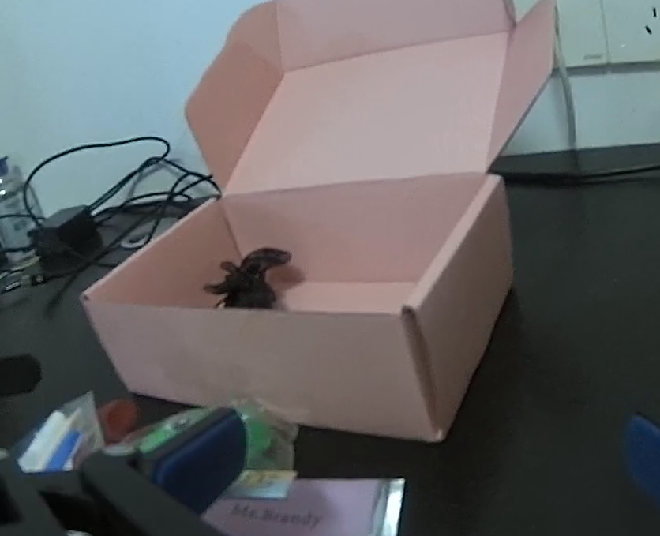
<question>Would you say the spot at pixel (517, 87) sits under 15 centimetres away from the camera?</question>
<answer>no</answer>
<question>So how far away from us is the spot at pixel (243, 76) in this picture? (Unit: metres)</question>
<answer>0.360 metres</answer>
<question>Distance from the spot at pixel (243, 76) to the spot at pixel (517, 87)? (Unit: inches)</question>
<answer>7.1 inches</answer>
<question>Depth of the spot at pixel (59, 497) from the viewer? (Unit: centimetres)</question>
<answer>7.7 centimetres</answer>
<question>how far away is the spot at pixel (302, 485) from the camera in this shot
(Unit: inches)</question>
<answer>7.5 inches</answer>
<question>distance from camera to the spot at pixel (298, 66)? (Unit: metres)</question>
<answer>0.386 metres</answer>
